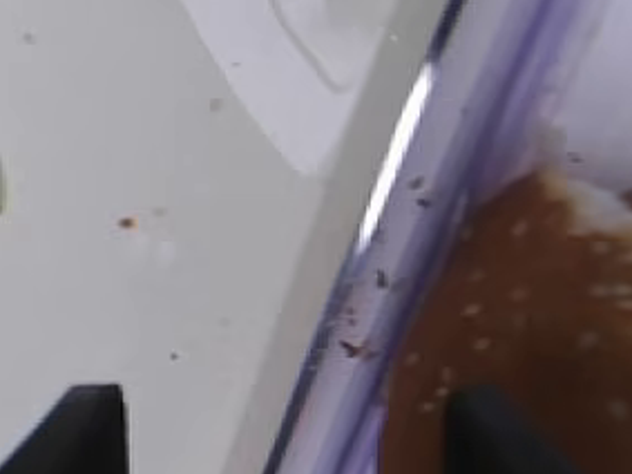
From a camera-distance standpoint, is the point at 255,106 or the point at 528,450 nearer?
the point at 528,450

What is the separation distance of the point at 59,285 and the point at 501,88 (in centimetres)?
10.7

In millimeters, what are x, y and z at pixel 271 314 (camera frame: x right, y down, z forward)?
(-10, 17, 241)

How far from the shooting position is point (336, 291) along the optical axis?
0.782ft

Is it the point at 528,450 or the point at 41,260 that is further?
the point at 41,260

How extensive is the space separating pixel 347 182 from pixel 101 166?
53 millimetres

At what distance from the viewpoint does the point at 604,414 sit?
14.5 cm

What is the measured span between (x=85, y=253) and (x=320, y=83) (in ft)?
0.22

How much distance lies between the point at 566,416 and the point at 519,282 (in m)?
0.02

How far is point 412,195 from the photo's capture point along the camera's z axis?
226 mm

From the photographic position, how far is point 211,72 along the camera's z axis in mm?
219

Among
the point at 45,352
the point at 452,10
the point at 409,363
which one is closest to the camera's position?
the point at 409,363

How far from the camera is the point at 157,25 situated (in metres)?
0.22

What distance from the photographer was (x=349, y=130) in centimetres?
22.0

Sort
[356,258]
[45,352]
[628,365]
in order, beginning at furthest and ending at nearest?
[45,352], [356,258], [628,365]

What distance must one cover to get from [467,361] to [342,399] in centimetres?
9.0

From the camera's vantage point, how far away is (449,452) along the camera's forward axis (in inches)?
4.39

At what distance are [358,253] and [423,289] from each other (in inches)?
0.63

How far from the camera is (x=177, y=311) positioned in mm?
244

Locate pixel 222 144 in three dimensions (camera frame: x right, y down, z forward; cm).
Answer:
(-2.0, -1.9, 22.5)

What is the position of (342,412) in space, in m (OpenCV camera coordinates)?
(0.006, 0.040, 0.252)

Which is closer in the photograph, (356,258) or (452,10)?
(452,10)

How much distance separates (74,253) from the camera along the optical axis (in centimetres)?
24.2
